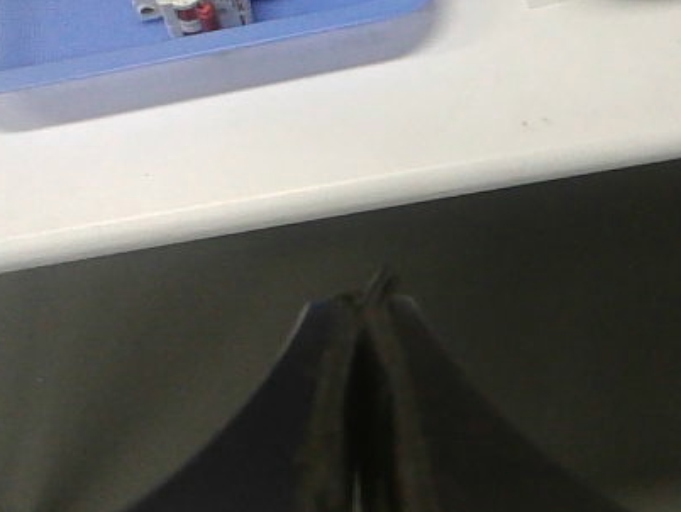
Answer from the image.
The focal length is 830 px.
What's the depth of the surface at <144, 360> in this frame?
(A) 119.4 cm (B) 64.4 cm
A
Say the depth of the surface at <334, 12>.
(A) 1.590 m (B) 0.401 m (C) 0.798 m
B
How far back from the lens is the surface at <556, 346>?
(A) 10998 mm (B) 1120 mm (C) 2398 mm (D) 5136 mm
B
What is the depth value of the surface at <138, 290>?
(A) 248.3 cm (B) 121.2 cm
B
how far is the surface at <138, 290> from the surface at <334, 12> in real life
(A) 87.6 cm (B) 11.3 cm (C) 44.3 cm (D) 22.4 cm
A
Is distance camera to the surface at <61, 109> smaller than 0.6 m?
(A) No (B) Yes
B
